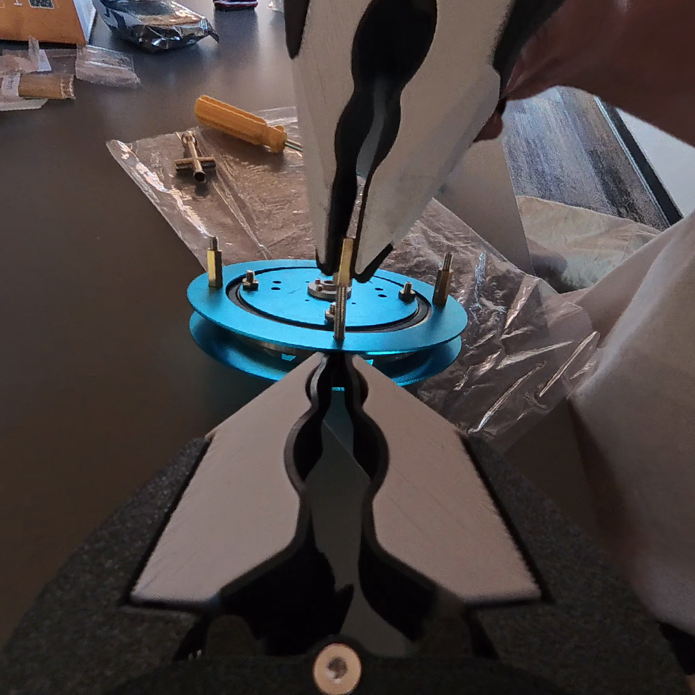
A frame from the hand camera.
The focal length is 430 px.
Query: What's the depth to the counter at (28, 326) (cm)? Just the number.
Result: 20.4
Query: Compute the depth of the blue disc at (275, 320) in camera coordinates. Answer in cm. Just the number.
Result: 16.2
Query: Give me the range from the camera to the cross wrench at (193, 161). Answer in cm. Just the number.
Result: 29.5
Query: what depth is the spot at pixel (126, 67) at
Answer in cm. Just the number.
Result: 36.4
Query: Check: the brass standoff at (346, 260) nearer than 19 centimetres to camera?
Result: Yes.
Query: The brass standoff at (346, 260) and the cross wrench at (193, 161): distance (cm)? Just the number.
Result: 20.8
